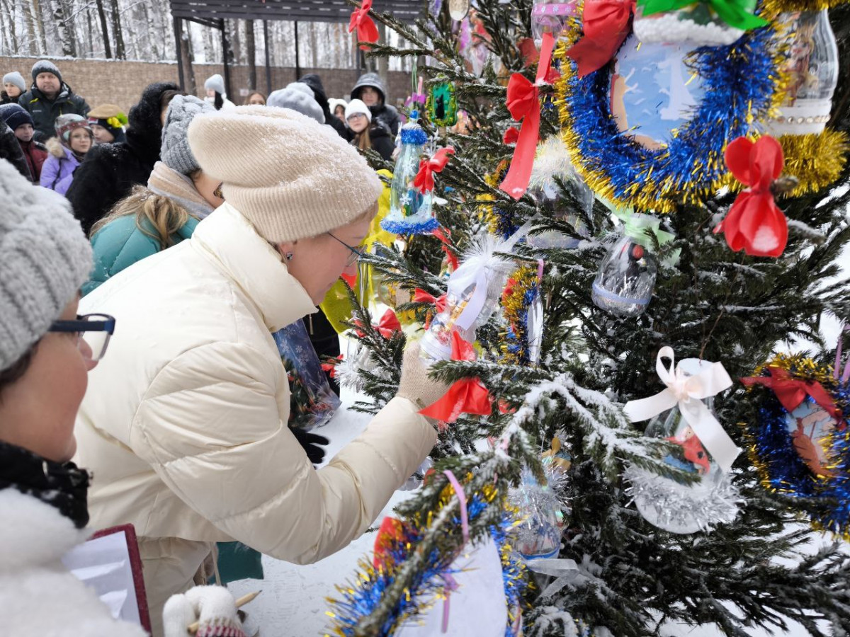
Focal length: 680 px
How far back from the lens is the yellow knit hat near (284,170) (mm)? 993 millimetres.
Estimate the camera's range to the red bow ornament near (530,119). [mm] 912 millimetres.
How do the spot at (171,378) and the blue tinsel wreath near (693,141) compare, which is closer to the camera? The blue tinsel wreath near (693,141).
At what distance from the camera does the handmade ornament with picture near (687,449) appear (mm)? 774 millimetres.
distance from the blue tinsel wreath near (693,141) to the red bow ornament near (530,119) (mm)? 260 millimetres.
